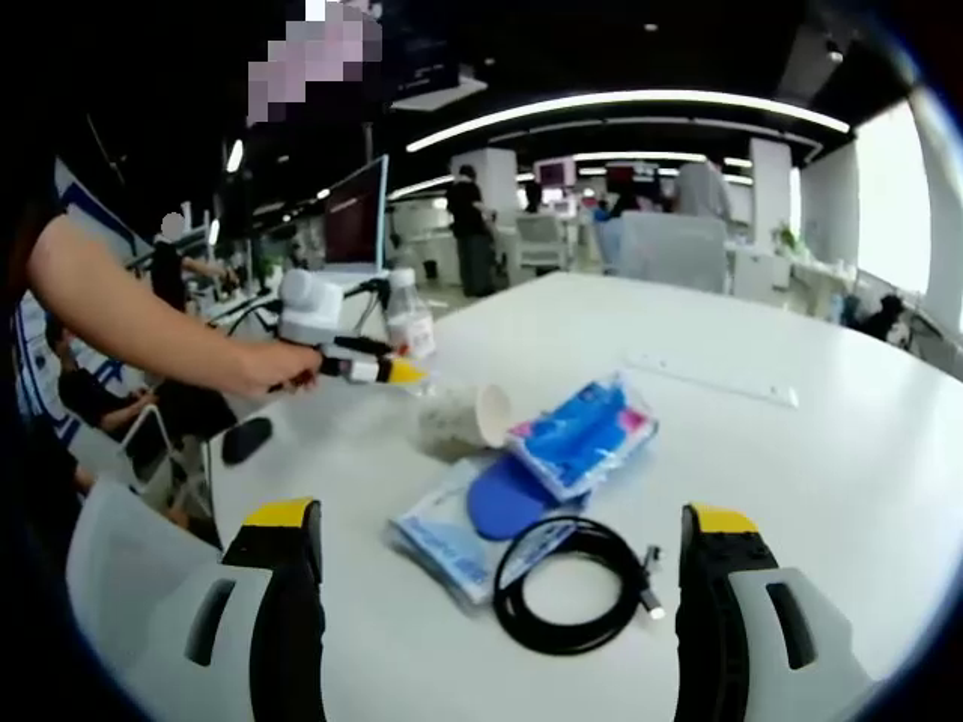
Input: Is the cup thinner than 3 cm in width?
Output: No.
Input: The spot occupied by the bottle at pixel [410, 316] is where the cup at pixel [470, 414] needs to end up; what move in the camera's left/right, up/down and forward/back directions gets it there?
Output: 8.8 cm to the left, 10.9 cm up, 10.8 cm forward.
